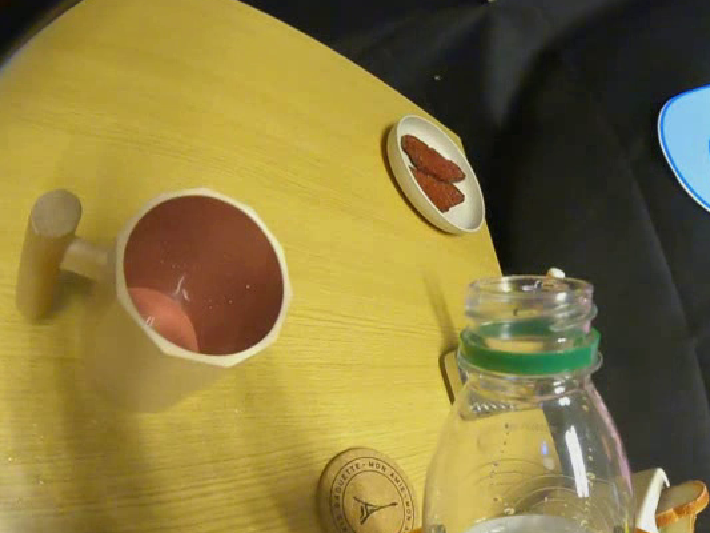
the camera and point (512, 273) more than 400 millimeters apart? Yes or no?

Yes

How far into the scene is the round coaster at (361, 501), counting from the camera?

About 28.9 centimeters.

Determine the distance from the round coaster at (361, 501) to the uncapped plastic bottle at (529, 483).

Around 26.2 centimeters, point to point.

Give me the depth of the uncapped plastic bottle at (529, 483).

About 7.5 centimeters.

